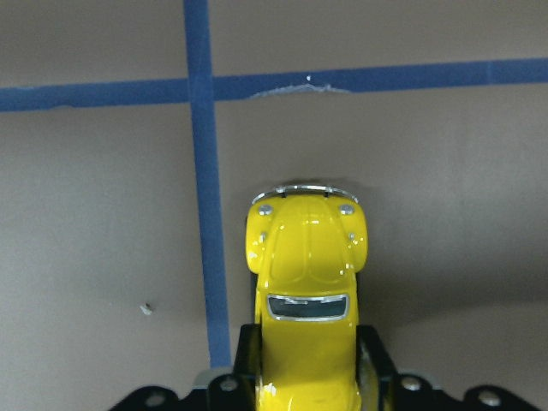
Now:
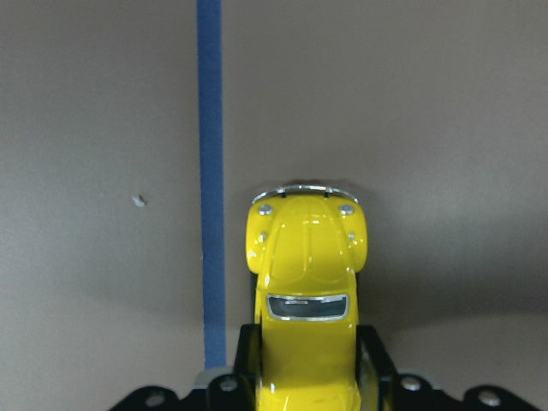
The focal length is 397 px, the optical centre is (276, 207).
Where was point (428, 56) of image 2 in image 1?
[417, 161]
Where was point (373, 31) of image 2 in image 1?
[363, 139]
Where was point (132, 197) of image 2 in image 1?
[139, 303]
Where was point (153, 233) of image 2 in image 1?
[161, 336]
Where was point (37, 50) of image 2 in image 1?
[41, 171]
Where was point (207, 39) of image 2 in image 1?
[204, 154]
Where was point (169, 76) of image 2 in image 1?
[169, 190]
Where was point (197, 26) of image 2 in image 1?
[194, 143]
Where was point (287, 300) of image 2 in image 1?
moved
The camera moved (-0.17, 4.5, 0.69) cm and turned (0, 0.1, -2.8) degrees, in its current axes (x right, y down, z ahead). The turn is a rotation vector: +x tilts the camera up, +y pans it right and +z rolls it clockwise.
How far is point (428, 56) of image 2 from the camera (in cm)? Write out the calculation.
Same point in image 1: (417, 161)
Lens distortion: small
With the camera's turn undone = (417, 161) rotated by (0, -0.1, 2.8) degrees = (418, 168)
Shift in y = 168 − 56 = 112 px
Pixels from centre = 168 − 207 = -39 px
Depth = (focal length × move down − pixels from centre × move ahead) ÷ shift = (397 × 4.5 − (-39) × 0.69) ÷ 112 = (1786.5 − (-26.91)) ÷ 112 = 1813.41 ÷ 112 = 16.2 cm
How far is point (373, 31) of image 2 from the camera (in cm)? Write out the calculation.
Same point in image 1: (363, 139)
Lens distortion: small
With the camera's turn undone = (363, 139) rotated by (0, -0.1, 2.8) degrees = (365, 143)
Shift in y = 143 − 31 = 112 px
Pixels from centre = 143 − 207 = -64 px
Depth = (focal length × move down − pixels from centre × move ahead) ÷ shift = (397 × 4.5 − (-64) × 0.69) ÷ 112 = (1786.5 − (-44.16)) ÷ 112 = 1830.66 ÷ 112 = 16.3 cm
